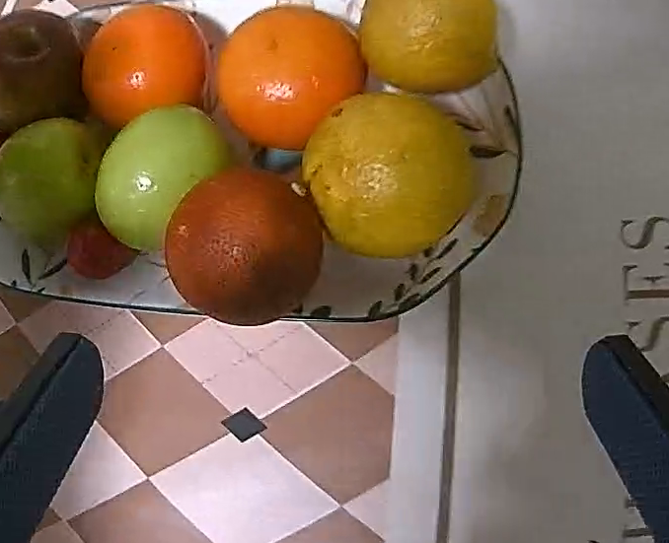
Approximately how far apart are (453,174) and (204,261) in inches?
3.49

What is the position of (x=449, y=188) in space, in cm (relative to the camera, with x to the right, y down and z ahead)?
(3.9, -2.8, 20.5)

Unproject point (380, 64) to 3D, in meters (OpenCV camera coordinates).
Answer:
(0.018, -0.080, 0.226)

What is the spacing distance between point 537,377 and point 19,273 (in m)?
0.231

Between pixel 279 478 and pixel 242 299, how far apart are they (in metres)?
0.087

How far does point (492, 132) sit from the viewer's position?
0.242 m

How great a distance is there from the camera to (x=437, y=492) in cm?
23.1

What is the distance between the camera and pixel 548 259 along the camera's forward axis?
0.248 metres

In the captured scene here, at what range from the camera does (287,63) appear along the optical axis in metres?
0.227

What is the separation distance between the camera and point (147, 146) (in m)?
0.221

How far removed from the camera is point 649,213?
24.6 cm

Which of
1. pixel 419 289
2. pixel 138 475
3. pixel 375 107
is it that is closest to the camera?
pixel 375 107

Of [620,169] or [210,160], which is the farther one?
[620,169]

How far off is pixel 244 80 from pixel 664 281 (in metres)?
0.197

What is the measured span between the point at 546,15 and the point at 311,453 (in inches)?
9.36

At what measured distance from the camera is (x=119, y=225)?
0.230 metres

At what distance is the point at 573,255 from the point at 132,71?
205 mm

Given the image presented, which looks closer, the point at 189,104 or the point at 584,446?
the point at 584,446

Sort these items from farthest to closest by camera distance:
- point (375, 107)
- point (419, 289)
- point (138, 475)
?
point (138, 475) → point (419, 289) → point (375, 107)

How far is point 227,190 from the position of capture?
0.649ft

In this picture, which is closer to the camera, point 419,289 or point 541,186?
point 419,289

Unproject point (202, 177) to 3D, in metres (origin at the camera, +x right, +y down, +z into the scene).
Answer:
(-0.050, -0.035, 0.225)

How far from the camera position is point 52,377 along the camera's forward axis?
98 mm
